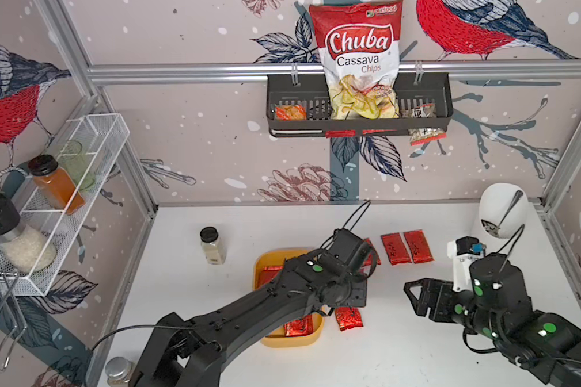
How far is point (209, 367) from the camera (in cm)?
44.8
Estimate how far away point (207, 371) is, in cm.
44.9
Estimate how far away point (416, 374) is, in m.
0.902
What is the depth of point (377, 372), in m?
0.904
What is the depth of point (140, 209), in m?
1.238
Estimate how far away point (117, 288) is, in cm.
110.5
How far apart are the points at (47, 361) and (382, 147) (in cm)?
93.1
